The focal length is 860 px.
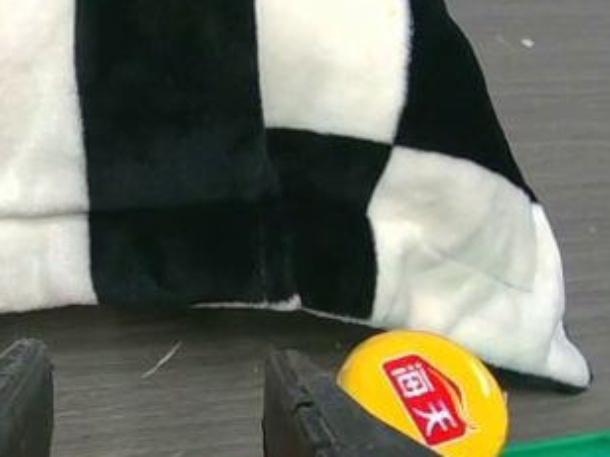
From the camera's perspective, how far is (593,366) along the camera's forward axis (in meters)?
0.43

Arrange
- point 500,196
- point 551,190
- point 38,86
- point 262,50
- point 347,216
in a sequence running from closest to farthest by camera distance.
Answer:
point 38,86 < point 262,50 < point 347,216 < point 500,196 < point 551,190

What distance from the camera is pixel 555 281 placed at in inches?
15.85

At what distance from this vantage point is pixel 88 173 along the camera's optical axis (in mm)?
296

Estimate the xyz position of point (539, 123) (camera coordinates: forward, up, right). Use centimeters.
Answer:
(54.9, 6.3, 13.9)

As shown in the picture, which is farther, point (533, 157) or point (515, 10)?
point (515, 10)

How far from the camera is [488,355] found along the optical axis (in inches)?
14.90

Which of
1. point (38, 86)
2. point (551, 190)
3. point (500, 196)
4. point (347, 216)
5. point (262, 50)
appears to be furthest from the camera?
point (551, 190)

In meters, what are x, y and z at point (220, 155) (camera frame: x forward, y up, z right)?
(0.306, 0.026, -0.031)

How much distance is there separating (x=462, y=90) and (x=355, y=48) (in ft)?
0.18

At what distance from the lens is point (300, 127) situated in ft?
1.06

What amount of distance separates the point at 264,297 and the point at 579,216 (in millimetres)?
250

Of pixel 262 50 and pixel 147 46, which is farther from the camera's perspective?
pixel 262 50

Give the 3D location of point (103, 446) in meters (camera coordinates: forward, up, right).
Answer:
(0.344, -0.090, -0.083)

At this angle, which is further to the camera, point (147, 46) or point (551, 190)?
point (551, 190)

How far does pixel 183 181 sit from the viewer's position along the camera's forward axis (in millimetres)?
306

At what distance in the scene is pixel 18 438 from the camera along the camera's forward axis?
10.9 centimetres

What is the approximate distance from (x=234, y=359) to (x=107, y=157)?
0.427 feet

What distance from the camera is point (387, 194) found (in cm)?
34.1

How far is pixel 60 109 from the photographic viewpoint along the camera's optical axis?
28.6 cm

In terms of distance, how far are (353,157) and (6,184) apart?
12.9 centimetres

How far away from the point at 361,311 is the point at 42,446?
20.7cm

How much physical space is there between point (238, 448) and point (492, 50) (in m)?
0.34
